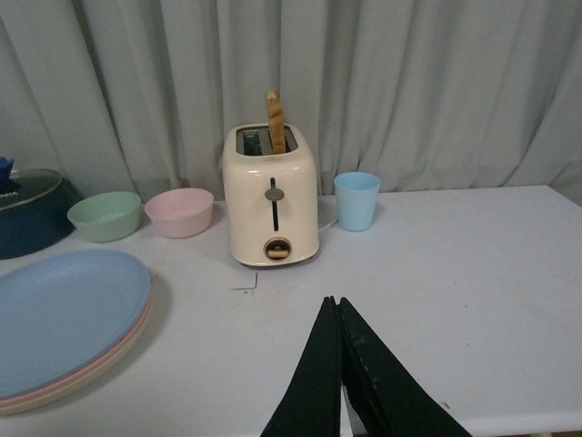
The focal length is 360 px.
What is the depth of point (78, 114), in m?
0.609
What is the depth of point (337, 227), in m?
0.641
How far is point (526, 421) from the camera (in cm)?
33.5
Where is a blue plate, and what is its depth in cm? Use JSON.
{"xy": [69, 305], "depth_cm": 47.5}
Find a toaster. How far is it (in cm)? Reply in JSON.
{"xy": [269, 187], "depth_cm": 46.7}
